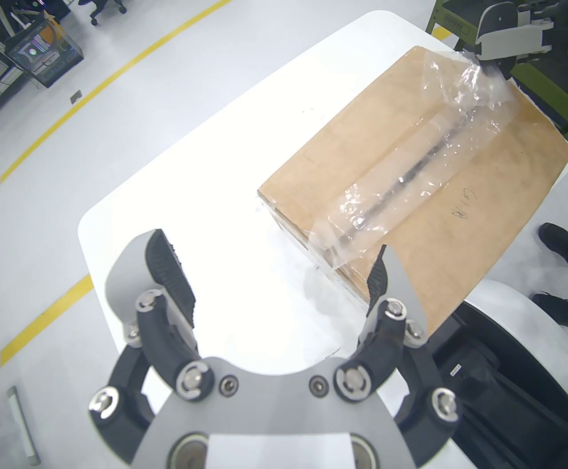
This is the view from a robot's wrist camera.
What's the depth to the box near (488, 177)?
8.6 inches
In this photo, does the point at (408, 210) lie less than 6 inches from the point the shot was taken from? (yes/no)
no
Estimate the camera's range to the point at (345, 205).
9.2 inches
